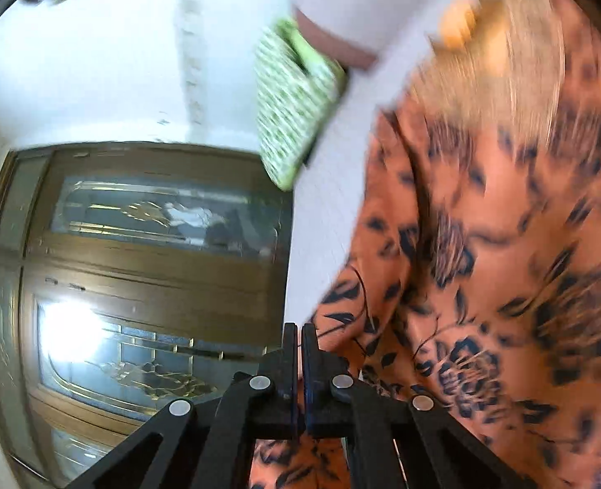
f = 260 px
* **range to pixel 108,390:** 90.1 centimeters
* **farther item, pixel 250,288 vs pixel 422,430:** pixel 250,288
* **distance camera to pixel 505,240:** 15.3 centimeters
* **3D distance between pixel 108,390 and pixel 422,430:** 150.9 centimeters
